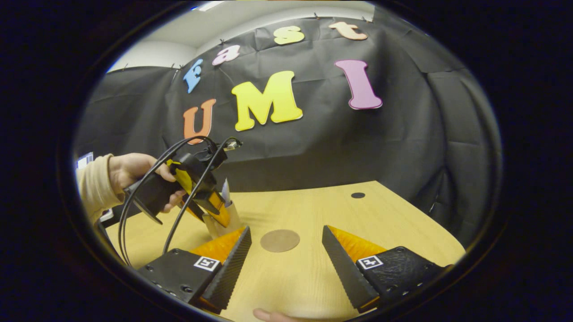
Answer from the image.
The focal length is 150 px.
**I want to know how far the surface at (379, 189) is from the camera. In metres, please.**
About 0.477 metres

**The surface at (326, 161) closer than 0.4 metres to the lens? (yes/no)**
No

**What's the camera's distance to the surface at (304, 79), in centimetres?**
About 55.9 centimetres

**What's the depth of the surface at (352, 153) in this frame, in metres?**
About 0.567 metres

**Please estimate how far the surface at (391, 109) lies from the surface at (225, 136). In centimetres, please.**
About 82.7 centimetres

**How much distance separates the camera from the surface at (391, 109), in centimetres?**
About 46.2 centimetres

